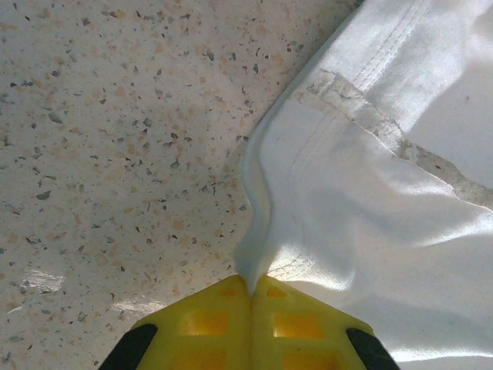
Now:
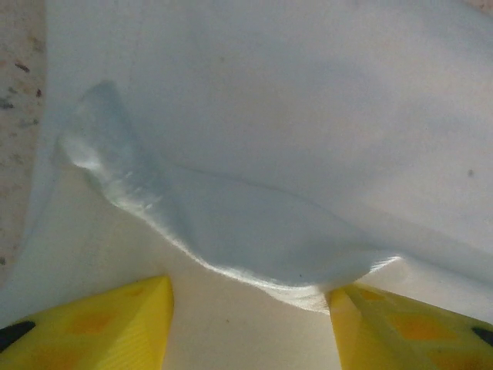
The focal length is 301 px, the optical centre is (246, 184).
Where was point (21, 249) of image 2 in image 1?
[227, 50]
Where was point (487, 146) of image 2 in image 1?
out of view
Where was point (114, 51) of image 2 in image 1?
out of view
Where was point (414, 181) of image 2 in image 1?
out of view
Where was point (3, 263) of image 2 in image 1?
[212, 59]
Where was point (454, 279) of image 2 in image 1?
out of view
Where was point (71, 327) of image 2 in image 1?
on the gripper
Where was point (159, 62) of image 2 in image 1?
out of view
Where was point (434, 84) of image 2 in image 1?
out of view
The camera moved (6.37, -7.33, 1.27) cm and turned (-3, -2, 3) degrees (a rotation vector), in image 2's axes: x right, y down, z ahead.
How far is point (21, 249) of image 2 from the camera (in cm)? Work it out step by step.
Match in image 1: (227, 50)
Lens distortion: small
Corrected for the turn = (227, 50) rotated by (3, 2, -3) degrees = (230, 32)
Shift in y = 32 - 249 = -217 px
Pixels from centre = 32 - 184 = -152 px
Depth = (focal length * move down - pixels from centre * move ahead) / shift = (301 * (-7.33) - (-152) * 1.27) / (-217) = (-2206.33 - (-193.04)) / (-217) = -2013.29 / (-217) = 9.3 cm
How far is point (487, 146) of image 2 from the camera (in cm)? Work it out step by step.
Match in image 1: out of view, so can't triangulate
Depth ≈ 12.6 cm
